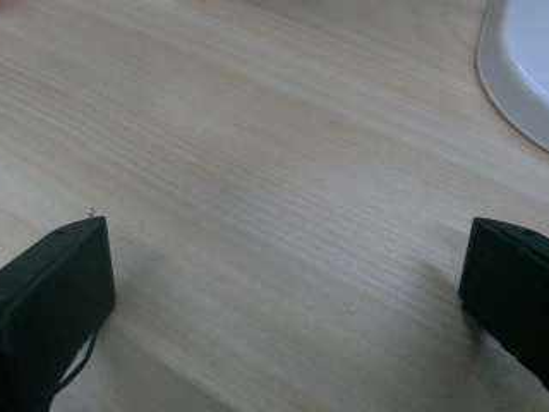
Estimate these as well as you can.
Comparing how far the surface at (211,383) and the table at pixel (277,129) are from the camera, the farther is the table at pixel (277,129).
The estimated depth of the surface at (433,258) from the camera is 0.105 metres.
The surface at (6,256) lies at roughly 0.097 metres from the camera.
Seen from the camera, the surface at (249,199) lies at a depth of 0.110 metres.
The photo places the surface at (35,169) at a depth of 0.111 metres.
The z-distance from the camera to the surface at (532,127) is 0.123 metres.
